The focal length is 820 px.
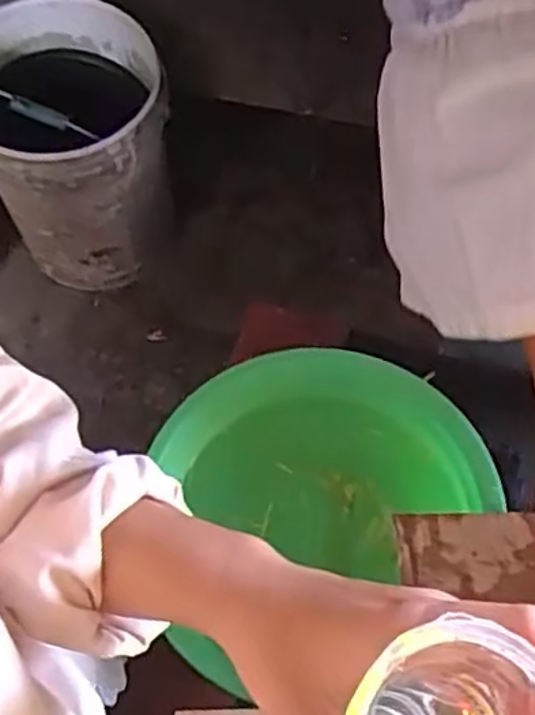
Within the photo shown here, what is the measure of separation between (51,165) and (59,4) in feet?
0.826

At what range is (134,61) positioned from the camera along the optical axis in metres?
1.287

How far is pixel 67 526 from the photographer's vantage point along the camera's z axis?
0.323 m

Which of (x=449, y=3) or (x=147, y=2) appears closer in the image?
(x=449, y=3)

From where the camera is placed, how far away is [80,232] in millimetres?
1319

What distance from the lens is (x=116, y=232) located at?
131.8 centimetres

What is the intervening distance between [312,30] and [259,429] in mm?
806

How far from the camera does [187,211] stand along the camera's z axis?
5.247 feet

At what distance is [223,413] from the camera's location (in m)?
0.584

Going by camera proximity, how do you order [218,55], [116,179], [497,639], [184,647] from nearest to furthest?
1. [497,639]
2. [184,647]
3. [116,179]
4. [218,55]

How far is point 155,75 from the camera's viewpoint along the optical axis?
126.5 centimetres

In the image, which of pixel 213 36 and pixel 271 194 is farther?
pixel 271 194

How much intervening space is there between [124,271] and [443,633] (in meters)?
1.198

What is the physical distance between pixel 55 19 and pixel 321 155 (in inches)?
18.09

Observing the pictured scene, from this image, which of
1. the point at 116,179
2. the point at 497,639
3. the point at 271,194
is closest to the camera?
the point at 497,639

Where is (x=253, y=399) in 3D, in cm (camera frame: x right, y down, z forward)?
(-1.0, 3.1, 58.7)

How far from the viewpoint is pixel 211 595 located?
294 millimetres

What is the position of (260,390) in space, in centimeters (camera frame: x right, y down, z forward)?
(-0.5, 2.4, 58.4)

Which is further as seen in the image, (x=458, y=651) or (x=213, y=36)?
(x=213, y=36)

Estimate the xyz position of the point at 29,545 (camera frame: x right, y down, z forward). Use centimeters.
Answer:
(-9.6, 7.5, 32.5)

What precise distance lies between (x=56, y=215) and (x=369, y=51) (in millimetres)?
504

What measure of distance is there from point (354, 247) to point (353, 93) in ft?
1.119

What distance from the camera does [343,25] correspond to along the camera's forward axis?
118.2cm
